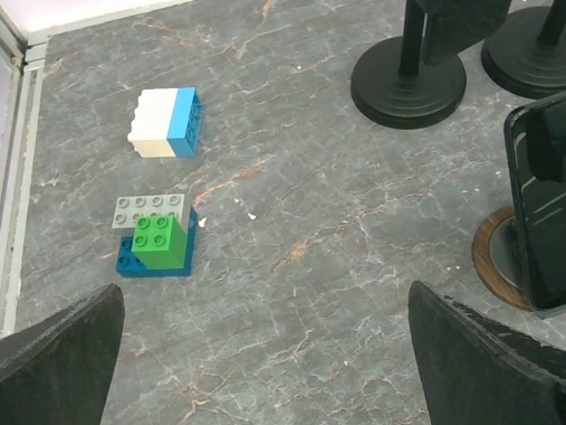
* **lens-to-point at [409, 65] distance:** 467mm
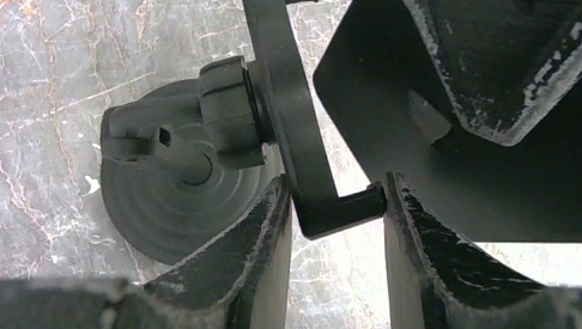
* **lens-to-stand at [272, 61] distance:** 130mm
